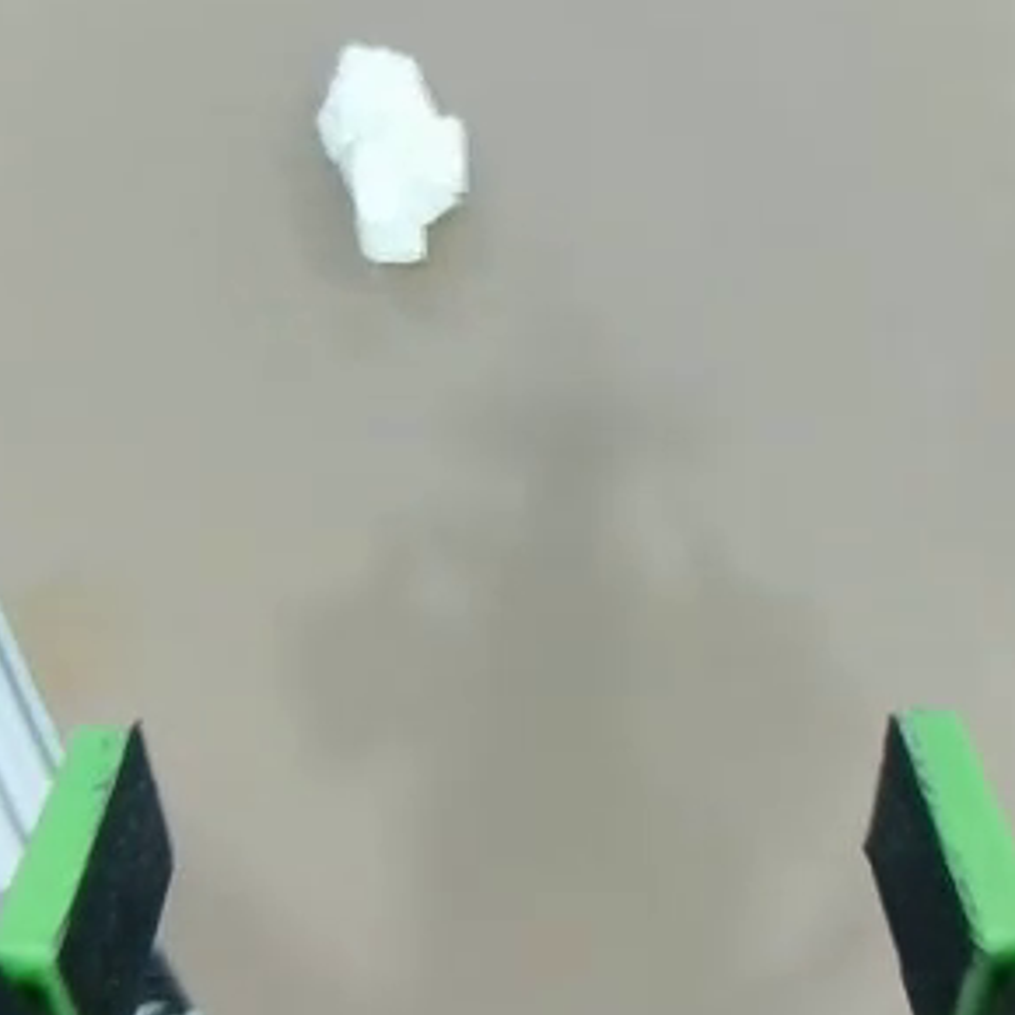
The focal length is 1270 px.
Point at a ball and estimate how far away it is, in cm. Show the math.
Position in the image: (393, 152)
Opposite edges: (359, 44), (429, 235)
Size in pixels = sqrt((429 - 359)**2 + (235 - 44)**2) = 203 px
True size ~ 6.9 cm
Depth = focal length * true size / size in pixels = 1270 * 6.9 / 203 = 43.2 cm
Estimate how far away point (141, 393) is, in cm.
41.6
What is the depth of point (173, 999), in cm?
51.7
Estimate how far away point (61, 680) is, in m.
0.405
